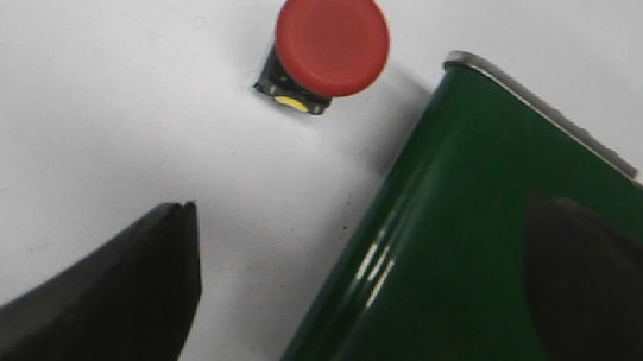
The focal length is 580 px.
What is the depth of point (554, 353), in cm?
9.9
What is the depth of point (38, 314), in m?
0.07
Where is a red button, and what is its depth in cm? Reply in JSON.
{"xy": [333, 40], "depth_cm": 19.0}
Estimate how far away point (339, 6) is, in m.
0.19
